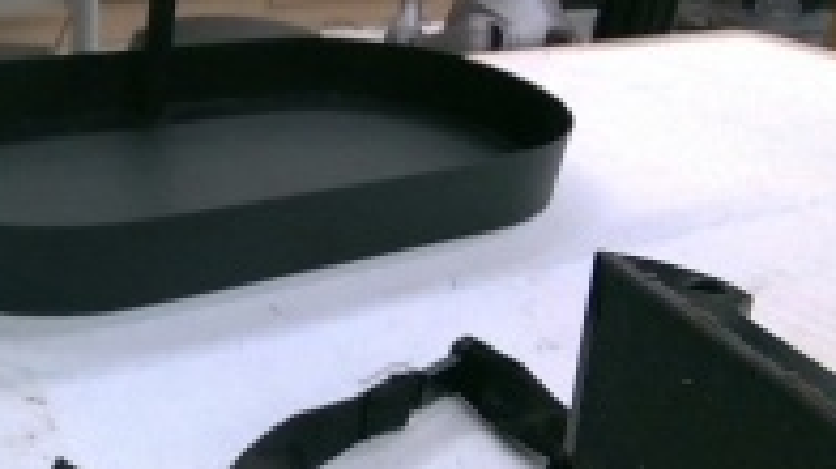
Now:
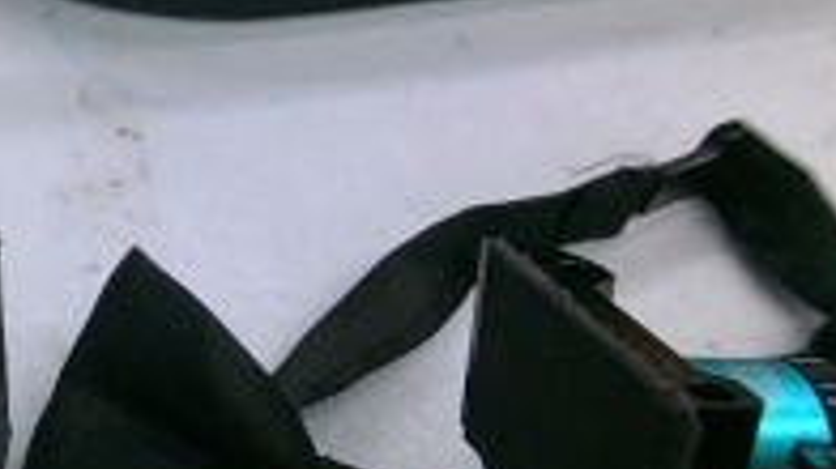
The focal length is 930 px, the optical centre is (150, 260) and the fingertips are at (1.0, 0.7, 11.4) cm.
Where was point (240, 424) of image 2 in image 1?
out of view
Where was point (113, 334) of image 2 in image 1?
out of view
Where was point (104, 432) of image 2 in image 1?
out of view
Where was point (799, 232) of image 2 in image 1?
[526, 402]
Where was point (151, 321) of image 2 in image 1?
out of view
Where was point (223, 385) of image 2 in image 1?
out of view
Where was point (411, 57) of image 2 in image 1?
[238, 323]
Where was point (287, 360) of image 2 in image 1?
out of view
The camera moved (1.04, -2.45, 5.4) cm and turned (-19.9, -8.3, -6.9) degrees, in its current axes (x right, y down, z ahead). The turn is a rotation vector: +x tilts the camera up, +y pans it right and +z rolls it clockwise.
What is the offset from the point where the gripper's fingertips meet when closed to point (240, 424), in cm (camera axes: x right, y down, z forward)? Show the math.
In image 1: out of view, so can't triangulate
Estimated depth ≈ 12.0 cm
Right of the camera = (x - centre x) × depth / focal length = (240 - 150) × 12.0 / 930 = 1.2 cm
Down from the camera = (y - centre y) × depth / focal length = (424 - 260) × 12.0 / 930 = 2.1 cm
Offset = (right, down, depth) - fingertips = (1.2, 2.1, 12.0) - (1.0, 0.7, 11.4) = (0.2, 1.4, 0.6) cm
Between the fingers? maybe
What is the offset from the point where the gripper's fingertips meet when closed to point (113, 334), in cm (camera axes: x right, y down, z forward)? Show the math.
In image 1: out of view, so can't triangulate
Estimated depth ≈ 12.8 cm
Right of the camera = (x - centre x) × depth / focal length = (113 - 150) × 12.8 / 930 = -0.5 cm
Down from the camera = (y - centre y) × depth / focal length = (334 - 260) × 12.8 / 930 = 1.0 cm
Offset = (right, down, depth) - fingertips = (-0.5, 1.0, 12.8) - (1.0, 0.7, 11.4) = (-1.5, 0.3, 1.4) cm
Between the fingers? maybe
